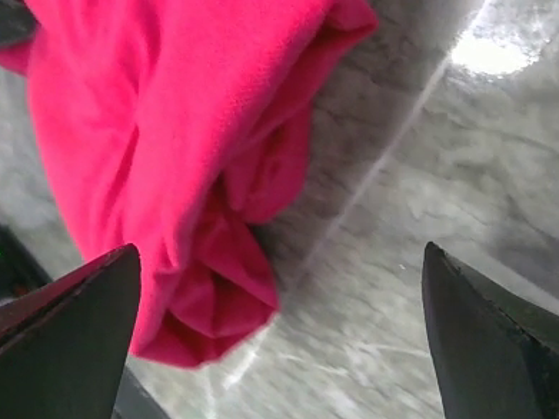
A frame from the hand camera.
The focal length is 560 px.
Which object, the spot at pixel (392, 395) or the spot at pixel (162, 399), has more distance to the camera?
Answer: The spot at pixel (162, 399) is further away.
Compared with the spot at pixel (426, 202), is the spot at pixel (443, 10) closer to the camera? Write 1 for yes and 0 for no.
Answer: 1
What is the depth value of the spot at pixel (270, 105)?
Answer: About 0.148 meters.
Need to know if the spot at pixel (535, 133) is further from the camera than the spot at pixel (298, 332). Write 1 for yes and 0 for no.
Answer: 0
